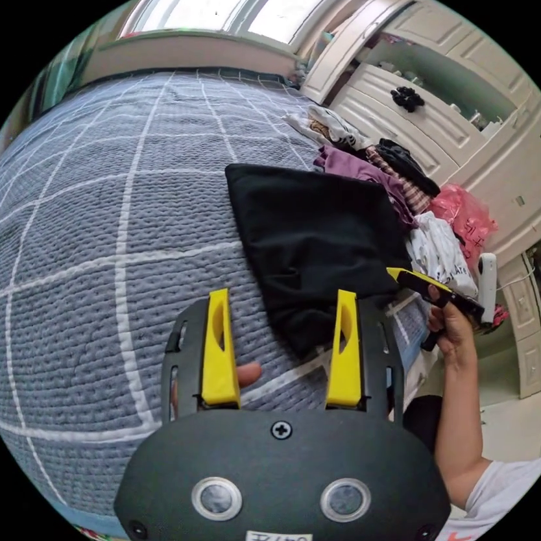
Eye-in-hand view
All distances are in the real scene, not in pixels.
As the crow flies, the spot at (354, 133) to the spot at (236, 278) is 0.714 m.
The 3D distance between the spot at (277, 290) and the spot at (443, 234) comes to 0.527 m.
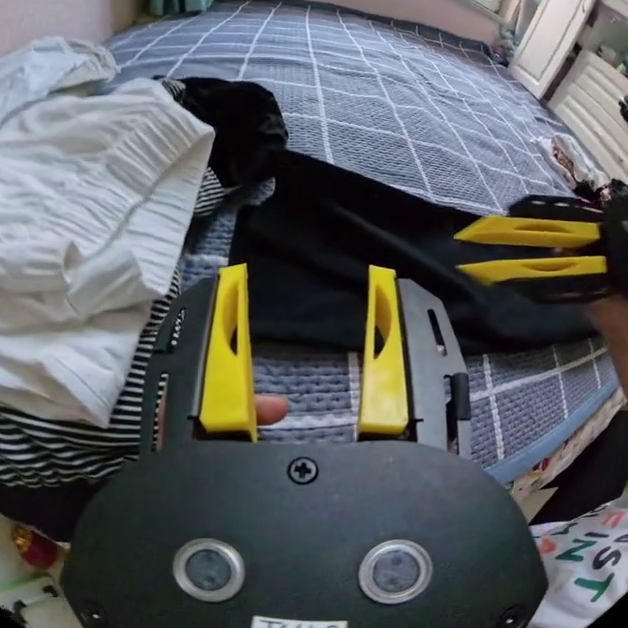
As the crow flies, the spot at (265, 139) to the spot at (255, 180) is 0.062 m.
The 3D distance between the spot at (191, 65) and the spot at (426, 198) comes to 0.691 m.
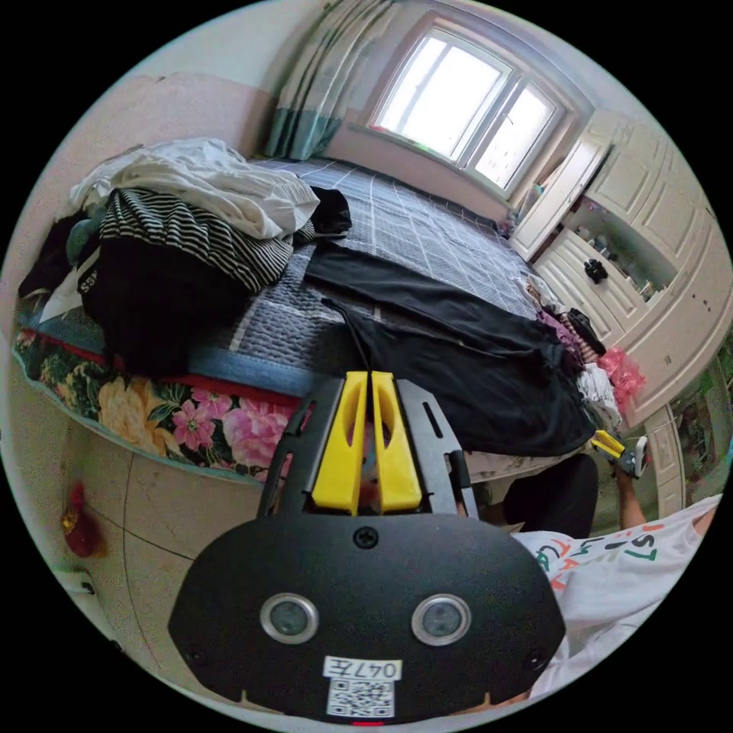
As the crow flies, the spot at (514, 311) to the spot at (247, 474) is 0.959 m.
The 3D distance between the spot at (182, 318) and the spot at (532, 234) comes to 2.355 m.
